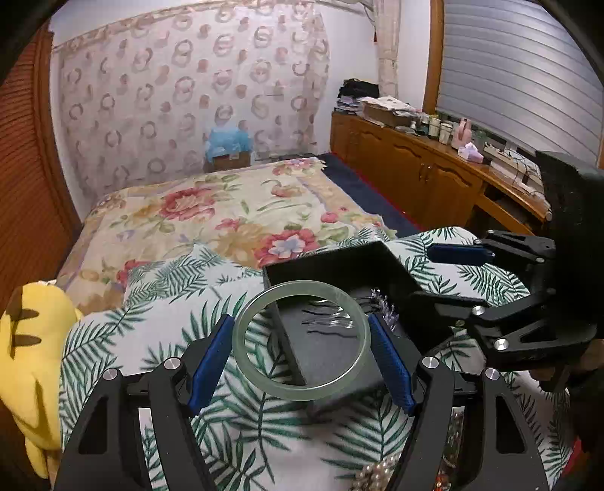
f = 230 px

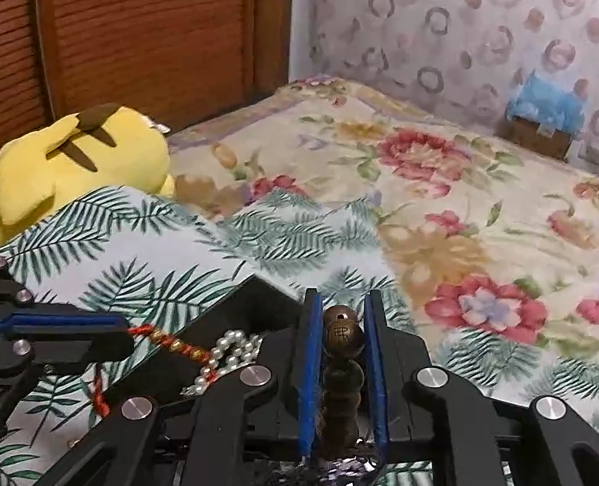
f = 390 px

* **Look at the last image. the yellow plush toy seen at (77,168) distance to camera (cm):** 59.9
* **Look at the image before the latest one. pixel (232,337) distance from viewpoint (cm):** 11.3
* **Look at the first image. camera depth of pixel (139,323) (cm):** 20.2
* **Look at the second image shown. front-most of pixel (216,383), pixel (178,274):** pixel (216,383)
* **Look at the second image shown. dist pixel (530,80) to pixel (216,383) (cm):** 197.9
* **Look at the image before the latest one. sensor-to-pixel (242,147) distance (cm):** 167.9
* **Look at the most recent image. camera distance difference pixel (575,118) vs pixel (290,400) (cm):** 129.1
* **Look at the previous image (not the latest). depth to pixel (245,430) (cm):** 14.4
